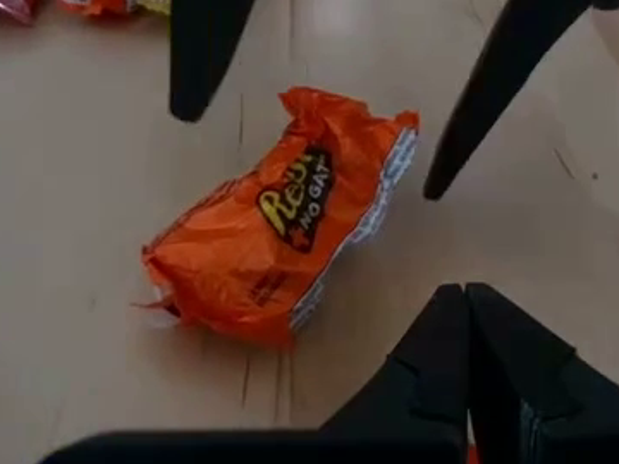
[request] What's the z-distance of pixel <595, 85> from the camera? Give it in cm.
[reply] It's roughly 19.9 centimeters from the lens.
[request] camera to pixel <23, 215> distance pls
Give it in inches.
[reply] 5.6 inches, roughly.
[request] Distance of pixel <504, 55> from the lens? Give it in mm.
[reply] Pixel <504, 55> sits about 115 millimeters away.
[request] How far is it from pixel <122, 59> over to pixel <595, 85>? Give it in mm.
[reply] Somewhere around 168 millimeters.
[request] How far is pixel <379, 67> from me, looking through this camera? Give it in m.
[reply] Roughly 0.193 meters.
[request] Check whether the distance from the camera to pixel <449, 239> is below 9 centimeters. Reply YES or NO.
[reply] NO
